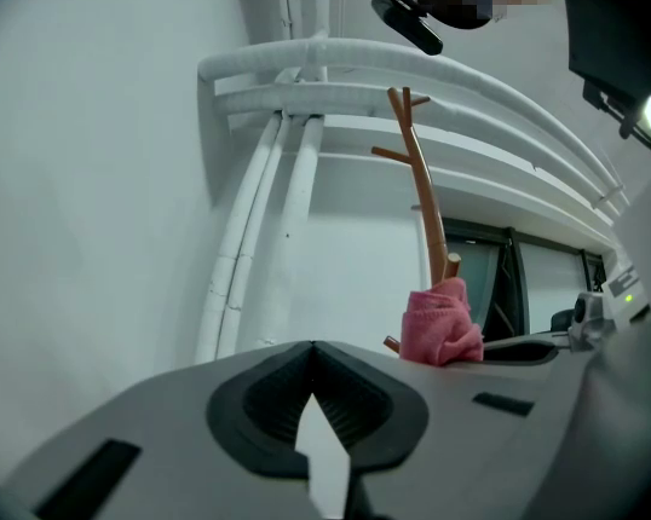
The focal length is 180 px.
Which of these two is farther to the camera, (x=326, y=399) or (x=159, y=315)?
(x=159, y=315)

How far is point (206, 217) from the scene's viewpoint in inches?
28.55

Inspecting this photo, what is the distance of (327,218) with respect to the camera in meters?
0.77

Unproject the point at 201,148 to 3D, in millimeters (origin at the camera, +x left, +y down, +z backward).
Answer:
(522, -481, -599)

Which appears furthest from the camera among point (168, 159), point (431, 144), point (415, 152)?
point (431, 144)

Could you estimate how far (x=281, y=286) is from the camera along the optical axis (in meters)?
0.45

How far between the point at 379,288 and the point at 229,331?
52.6 cm

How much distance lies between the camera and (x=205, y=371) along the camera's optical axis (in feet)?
0.20

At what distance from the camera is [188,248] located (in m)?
0.62

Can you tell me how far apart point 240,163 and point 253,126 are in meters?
0.22

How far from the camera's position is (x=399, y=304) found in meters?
0.66

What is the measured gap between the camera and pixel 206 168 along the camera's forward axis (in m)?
0.67

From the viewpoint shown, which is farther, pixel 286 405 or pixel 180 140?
pixel 180 140

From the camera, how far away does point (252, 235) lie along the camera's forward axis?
50.2 cm

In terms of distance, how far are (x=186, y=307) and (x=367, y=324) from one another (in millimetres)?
712

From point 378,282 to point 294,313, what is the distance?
33.3 centimetres

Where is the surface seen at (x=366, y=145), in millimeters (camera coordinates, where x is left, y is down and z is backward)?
(-225, -606, -869)

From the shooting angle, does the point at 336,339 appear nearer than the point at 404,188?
Yes

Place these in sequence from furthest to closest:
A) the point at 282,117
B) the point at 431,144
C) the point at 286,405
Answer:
1. the point at 431,144
2. the point at 282,117
3. the point at 286,405

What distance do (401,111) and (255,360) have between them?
0.54 meters

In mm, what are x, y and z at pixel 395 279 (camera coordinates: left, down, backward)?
(-270, 78, -690)

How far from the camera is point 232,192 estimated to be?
0.81m

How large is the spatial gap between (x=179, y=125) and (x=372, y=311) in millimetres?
994
